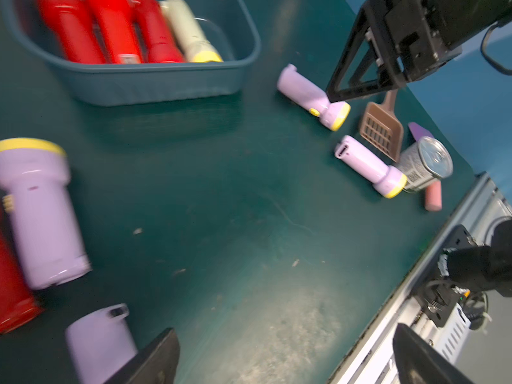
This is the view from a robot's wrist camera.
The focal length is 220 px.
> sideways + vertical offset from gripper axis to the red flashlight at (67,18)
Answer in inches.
Shift 9.1in to the left and 5.8in up.
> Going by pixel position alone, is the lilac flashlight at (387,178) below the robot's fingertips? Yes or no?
No.
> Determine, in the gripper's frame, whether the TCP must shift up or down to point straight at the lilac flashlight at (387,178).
It's down in the gripper's frame.
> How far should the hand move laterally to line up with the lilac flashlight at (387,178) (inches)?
It's 6.4in to the right.
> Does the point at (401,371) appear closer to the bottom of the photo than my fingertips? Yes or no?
Yes.
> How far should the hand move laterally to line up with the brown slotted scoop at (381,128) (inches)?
It's 7.1in to the right.
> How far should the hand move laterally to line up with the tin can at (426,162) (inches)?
It's 8.7in to the right.
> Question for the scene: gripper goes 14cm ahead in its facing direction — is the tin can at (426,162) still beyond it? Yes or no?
yes
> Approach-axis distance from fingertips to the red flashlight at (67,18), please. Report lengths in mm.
I'd say 223mm.
